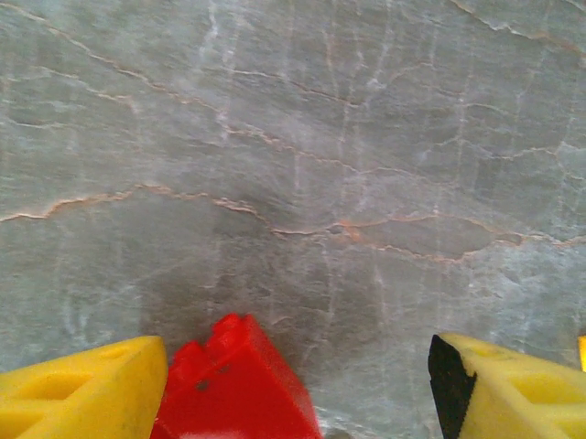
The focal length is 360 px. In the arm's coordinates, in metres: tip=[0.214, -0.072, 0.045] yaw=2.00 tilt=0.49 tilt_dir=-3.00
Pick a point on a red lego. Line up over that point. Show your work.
Red lego: at (233, 389)
Where the gripper would land: (279, 317)
Offset right in the picture ≈ -0.016 m
Offset up in the picture ≈ -0.014 m
Picture right, in the arm's axes = (cos(yaw), sin(yaw)) = (cos(2.00), sin(2.00)) = (-0.416, 0.909)
Picture up, in the arm's axes = (-sin(yaw), cos(yaw)) = (-0.909, -0.416)
Move = offset right × picture right + offset up × picture up = -0.016 × (-0.416, 0.909) + (-0.014) × (-0.909, -0.416) = (0.019, -0.009) m
Goal = tip + move = (0.214, -0.072) + (0.019, -0.009) = (0.233, -0.081) m
Distance to move = √(0.019² + (-0.009)²) = 0.021 m
Lined up already (within 0.02 m)? 0.021 ≥ 0.02, so no
